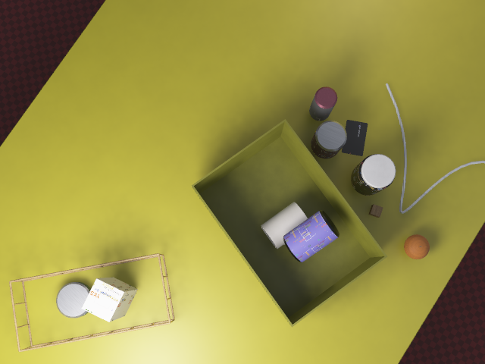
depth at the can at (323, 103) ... 1.5 meters.
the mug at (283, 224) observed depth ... 1.5 meters.
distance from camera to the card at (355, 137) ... 1.6 meters.
